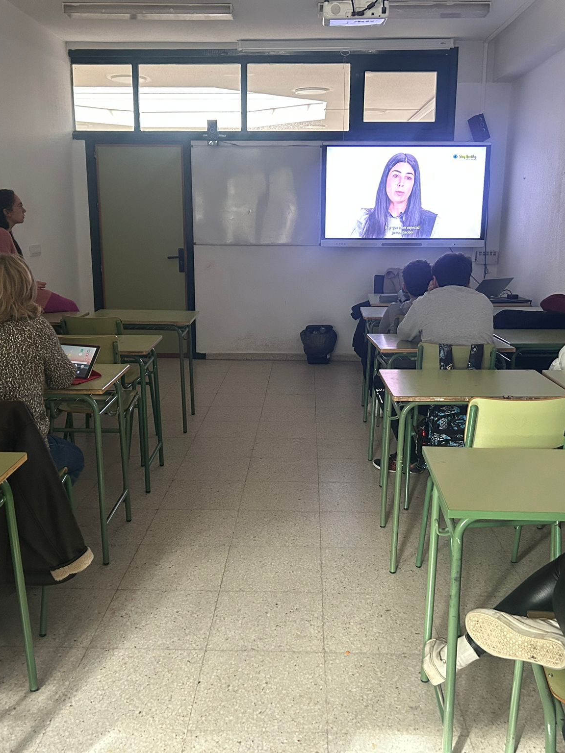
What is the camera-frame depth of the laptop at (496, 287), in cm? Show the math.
Edges: (475, 289), (513, 278)
True span parallel to the image plane ≈ 31.9 cm
Span in pixels = sqrt((513 - 475)^2 + (289 - 278)^2) = 40 px
Focal length ≈ 670 px
Depth = focal length * true span / span in pixels = 670 * 31.9 / 40 = 534.3 cm
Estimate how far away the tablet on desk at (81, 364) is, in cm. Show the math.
Edges: (79, 344), (79, 384)
True span parallel to the image plane ≈ 16.7 cm
Span in pixels = 384 - 344 = 40 px
Depth = focal length * true span / span in pixels = 670 * 16.7 / 40 = 279.7 cm
